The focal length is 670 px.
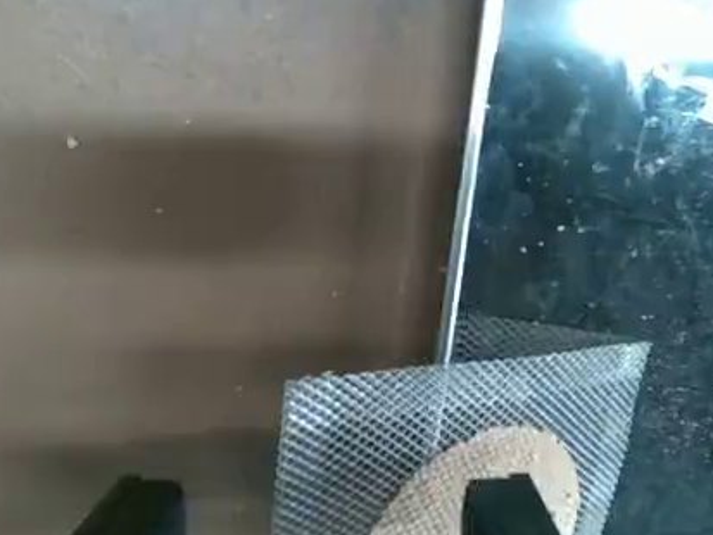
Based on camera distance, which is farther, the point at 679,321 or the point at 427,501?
the point at 679,321

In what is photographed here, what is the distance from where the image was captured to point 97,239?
0.162 metres

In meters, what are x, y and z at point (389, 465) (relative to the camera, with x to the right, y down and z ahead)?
(0.008, 0.049, 0.165)

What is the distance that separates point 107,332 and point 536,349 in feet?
0.395

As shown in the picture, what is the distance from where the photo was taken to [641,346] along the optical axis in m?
0.206

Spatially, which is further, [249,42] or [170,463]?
[170,463]

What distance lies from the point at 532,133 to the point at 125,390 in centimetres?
12.7

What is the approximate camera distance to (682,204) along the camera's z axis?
19.8cm

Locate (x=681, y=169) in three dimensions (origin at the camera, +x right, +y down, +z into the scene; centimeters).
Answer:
(9.6, -2.9, 19.5)

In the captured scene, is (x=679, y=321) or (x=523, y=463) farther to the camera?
(x=679, y=321)

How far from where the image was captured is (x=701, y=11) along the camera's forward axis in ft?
0.598

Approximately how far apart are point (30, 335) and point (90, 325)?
1.4 cm

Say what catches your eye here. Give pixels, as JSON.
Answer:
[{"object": "steel tray", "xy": [479, 152]}]

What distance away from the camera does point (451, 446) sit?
0.570ft

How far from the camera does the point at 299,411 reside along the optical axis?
147 millimetres

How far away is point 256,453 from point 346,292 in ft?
0.171

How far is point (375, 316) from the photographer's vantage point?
18.4 centimetres

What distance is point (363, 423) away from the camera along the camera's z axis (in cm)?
15.8
